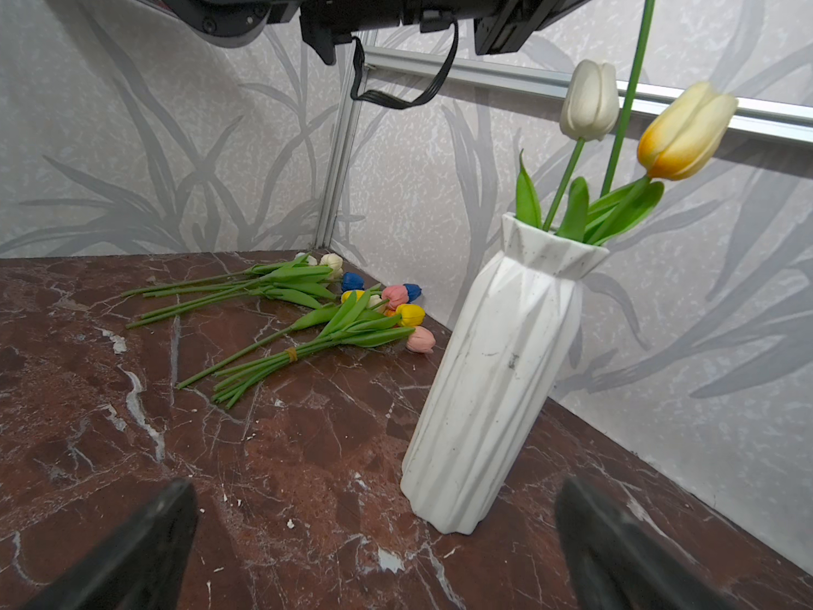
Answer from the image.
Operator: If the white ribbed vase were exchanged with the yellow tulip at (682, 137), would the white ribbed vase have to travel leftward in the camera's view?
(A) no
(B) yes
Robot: A
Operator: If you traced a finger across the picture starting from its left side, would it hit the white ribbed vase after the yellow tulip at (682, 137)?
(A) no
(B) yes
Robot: A
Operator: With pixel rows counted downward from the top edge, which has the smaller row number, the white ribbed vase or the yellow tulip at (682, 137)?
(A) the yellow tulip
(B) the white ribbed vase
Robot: A
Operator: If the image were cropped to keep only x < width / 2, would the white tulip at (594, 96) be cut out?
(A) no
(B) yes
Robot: B
